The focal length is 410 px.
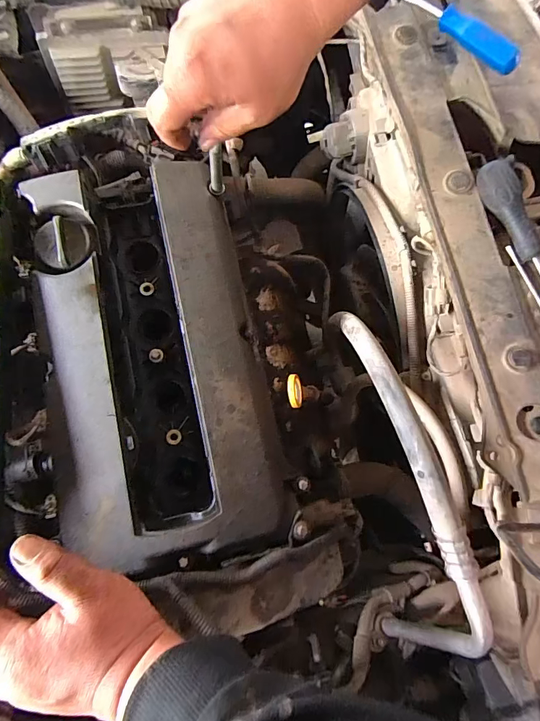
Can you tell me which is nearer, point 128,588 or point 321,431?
point 128,588

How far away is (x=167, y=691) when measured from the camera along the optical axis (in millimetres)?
253

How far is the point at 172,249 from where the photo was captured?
414 millimetres

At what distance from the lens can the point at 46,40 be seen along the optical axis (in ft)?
1.563

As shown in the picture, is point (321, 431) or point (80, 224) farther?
point (321, 431)

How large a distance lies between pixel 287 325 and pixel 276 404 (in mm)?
119

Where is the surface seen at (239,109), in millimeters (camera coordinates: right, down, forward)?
(-24, -195, 312)

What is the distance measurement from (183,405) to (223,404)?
0.253 ft

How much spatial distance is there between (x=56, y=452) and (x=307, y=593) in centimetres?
27.0

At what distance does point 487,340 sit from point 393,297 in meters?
0.156

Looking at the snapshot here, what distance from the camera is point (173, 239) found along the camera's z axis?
1.362ft

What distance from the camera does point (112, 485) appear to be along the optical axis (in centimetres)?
35.7

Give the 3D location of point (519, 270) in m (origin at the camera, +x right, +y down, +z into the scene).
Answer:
(0.247, -0.089, 0.401)

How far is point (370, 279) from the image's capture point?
61.9 centimetres

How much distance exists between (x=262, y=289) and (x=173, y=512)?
12.80 inches

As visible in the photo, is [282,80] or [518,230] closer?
[282,80]

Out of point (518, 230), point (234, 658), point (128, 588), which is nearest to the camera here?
point (234, 658)

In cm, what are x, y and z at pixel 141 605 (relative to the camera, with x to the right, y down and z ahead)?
(-9.7, 18.4, 30.7)

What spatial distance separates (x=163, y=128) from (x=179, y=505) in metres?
0.351

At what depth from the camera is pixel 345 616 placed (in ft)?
1.873

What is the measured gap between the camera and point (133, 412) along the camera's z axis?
0.427 meters

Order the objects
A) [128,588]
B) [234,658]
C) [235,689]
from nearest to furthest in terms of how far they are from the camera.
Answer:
[235,689] → [234,658] → [128,588]

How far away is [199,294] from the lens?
41.0 cm
